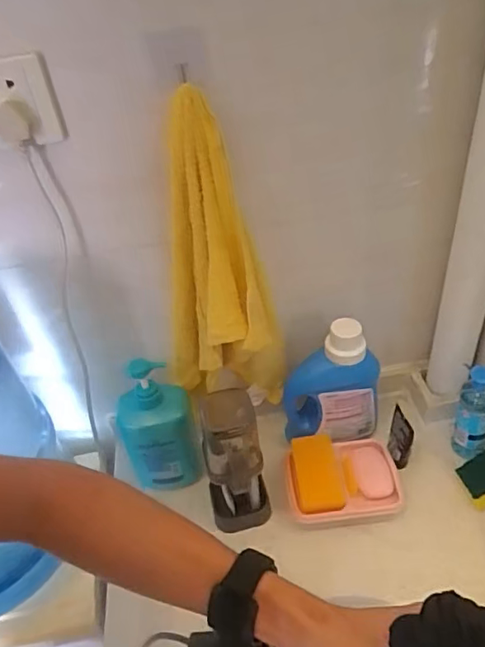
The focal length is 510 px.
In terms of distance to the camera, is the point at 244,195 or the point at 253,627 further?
the point at 244,195

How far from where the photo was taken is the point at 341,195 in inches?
27.26

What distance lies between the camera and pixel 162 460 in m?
0.719

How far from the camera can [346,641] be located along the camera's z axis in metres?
0.314

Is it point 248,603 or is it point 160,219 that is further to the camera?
point 160,219

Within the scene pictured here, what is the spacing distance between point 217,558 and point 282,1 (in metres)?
0.391

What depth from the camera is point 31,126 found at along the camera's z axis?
531 mm

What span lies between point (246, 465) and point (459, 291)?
41.1cm

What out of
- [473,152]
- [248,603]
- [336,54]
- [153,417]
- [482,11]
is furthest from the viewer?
[153,417]

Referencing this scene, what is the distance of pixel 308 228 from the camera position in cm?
75.4

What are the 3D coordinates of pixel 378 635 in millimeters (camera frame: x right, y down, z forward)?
(84, 193, 314)

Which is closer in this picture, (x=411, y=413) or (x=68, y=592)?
(x=68, y=592)

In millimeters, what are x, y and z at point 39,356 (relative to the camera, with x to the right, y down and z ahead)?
(-293, 48, 731)

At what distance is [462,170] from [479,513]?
458 mm

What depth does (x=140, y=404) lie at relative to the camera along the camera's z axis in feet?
2.232

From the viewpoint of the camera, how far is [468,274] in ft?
2.415

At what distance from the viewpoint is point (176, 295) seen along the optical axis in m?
0.670

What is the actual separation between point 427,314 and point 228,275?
35.6 cm

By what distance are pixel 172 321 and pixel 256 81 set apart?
33.2cm

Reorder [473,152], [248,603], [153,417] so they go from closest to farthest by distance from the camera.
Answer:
[248,603], [473,152], [153,417]

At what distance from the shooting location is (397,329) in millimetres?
823

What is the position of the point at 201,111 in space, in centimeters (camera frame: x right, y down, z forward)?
(-4.2, -21.8, 52.3)

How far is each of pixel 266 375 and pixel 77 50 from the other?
0.508 meters
